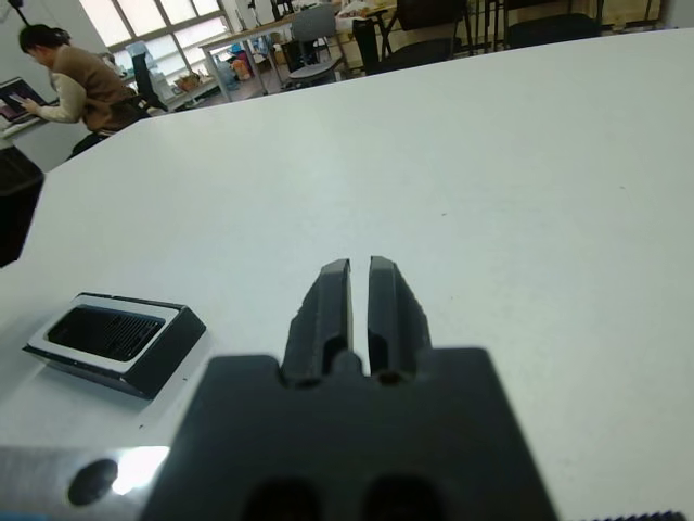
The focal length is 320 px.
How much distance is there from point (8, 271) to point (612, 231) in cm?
56.0

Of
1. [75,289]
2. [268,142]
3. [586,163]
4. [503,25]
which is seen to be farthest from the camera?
[503,25]

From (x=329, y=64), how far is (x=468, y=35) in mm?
1049

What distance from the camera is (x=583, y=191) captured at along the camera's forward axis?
212 millimetres

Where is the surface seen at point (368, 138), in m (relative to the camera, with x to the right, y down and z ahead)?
(0.012, -0.163, 0.373)

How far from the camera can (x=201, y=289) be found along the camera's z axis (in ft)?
0.77

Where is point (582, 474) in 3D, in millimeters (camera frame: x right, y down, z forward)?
(74, 65, 105)

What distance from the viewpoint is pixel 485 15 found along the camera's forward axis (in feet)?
6.93

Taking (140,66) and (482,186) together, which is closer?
(482,186)

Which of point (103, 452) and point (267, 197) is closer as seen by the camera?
point (103, 452)

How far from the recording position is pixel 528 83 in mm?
379

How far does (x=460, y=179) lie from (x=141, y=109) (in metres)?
2.92

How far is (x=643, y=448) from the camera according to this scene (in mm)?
105

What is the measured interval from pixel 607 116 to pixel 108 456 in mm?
427

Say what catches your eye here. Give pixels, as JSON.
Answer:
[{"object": "person", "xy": [64, 83]}]

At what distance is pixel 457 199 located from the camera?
0.24 m

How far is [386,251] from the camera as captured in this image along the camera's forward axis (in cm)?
21.5

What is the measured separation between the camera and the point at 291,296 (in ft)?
0.67
